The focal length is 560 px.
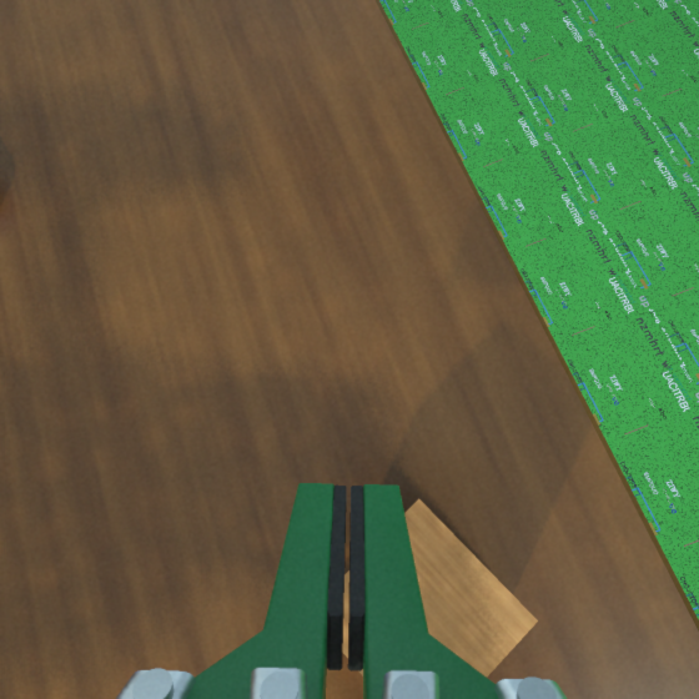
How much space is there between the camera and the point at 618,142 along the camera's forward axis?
1065 millimetres

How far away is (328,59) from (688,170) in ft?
3.502

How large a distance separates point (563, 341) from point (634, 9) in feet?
2.385

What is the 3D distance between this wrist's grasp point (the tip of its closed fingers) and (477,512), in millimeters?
56

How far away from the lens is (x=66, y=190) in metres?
0.197

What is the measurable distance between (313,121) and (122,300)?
0.288 ft

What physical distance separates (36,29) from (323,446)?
19.9cm

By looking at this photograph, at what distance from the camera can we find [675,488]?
887 mm

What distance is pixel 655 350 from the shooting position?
3.117 ft

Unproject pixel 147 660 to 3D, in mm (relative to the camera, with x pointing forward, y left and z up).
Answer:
(151, 54, -83)

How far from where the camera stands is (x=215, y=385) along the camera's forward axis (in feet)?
0.560

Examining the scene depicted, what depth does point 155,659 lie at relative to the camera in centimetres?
15.1

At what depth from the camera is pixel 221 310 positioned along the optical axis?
0.177 metres

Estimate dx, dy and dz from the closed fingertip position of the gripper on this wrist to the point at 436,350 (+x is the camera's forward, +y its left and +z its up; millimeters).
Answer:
(56, -26, 31)

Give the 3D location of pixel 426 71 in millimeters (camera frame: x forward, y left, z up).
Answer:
(1159, -158, 571)

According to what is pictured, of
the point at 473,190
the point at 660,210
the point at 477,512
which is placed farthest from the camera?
the point at 660,210

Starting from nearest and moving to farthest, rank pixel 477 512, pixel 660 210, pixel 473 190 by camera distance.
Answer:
pixel 477 512
pixel 473 190
pixel 660 210

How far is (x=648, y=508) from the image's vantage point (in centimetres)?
88.4

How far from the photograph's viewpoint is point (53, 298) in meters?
0.185

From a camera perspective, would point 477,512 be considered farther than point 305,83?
No

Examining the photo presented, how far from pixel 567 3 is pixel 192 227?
1.291 metres

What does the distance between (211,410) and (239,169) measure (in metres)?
0.082

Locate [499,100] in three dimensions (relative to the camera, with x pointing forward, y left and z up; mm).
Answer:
(1120, -299, 494)

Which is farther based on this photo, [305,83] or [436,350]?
[305,83]
